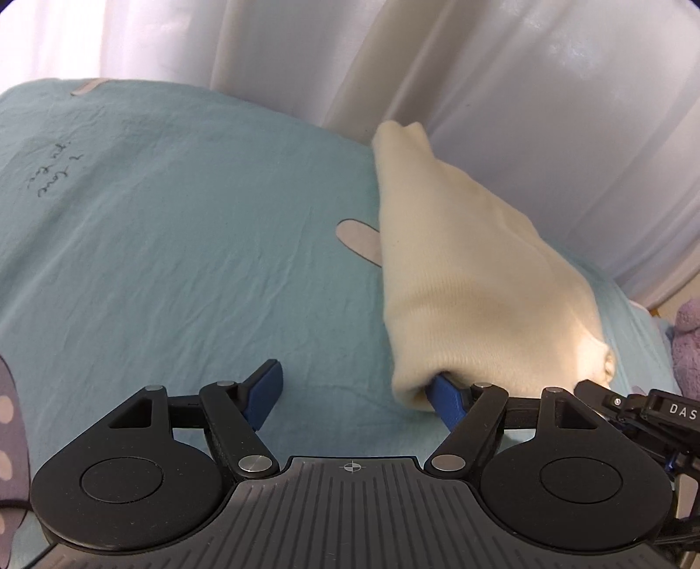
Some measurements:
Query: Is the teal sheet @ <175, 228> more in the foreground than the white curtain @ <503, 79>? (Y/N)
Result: Y.
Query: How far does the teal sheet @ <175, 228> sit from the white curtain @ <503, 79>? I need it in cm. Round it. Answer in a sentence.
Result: The real-world distance between the white curtain @ <503, 79> and the teal sheet @ <175, 228> is approximately 42 cm.
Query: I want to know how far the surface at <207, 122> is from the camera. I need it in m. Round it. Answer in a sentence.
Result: The z-distance from the camera to the surface at <207, 122> is 0.28 m.
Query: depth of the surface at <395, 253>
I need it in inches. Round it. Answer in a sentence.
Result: Looking through the camera, the surface at <395, 253> is about 8 in away.
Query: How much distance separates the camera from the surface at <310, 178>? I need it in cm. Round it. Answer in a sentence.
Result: From the viewpoint of this photo, the surface at <310, 178> is 28 cm away.
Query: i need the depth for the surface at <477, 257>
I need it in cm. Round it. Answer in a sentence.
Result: Measured from the camera, the surface at <477, 257> is 20 cm away.
